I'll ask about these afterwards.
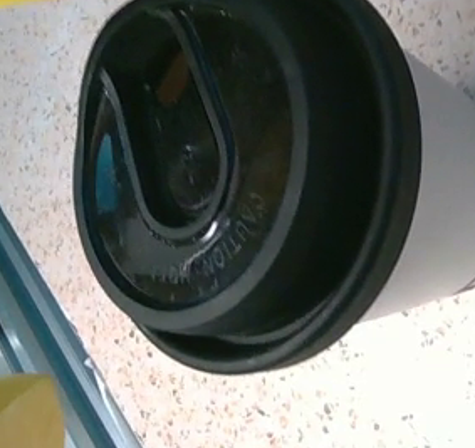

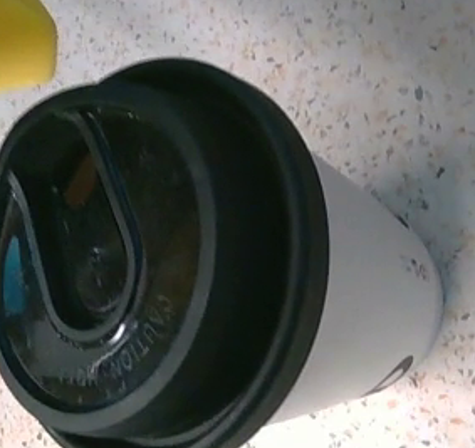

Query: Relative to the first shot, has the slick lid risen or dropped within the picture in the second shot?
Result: dropped
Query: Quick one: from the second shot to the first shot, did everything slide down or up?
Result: up
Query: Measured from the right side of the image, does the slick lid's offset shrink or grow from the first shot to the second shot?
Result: grow
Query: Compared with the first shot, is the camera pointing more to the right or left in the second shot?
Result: right
